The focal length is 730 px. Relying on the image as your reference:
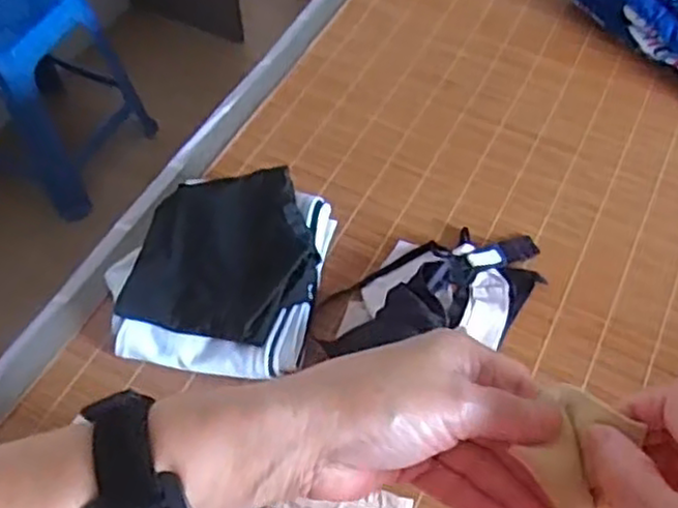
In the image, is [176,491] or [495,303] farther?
[495,303]

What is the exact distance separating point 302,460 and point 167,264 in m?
0.677

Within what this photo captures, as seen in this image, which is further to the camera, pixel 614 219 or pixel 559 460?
pixel 614 219

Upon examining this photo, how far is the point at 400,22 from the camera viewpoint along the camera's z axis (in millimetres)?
1270

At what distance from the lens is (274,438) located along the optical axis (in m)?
0.266

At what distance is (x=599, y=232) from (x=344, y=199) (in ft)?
1.172

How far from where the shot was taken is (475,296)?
0.928m

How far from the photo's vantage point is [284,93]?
1.154m

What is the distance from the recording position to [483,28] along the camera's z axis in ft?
4.186

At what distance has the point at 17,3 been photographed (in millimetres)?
1446

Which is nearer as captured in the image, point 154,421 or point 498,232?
point 154,421

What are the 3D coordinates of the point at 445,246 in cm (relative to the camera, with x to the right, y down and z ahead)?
(14.2, -1.0, 97.2)

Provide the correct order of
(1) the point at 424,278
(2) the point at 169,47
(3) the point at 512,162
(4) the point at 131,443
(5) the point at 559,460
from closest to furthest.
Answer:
(4) the point at 131,443, (5) the point at 559,460, (1) the point at 424,278, (3) the point at 512,162, (2) the point at 169,47

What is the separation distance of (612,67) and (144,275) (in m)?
0.836

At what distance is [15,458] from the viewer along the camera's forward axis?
0.265 meters

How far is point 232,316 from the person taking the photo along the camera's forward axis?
2.870ft

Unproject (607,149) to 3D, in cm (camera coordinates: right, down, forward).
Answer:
(40.7, -15.9, 110.1)

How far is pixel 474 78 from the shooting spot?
3.921 ft

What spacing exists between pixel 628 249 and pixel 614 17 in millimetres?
466

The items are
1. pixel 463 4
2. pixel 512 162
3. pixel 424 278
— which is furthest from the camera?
pixel 463 4

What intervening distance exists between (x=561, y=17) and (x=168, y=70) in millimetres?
1156

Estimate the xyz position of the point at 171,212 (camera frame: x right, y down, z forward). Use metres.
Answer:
(-0.212, -0.053, 0.938)

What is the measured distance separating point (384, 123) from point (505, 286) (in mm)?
336
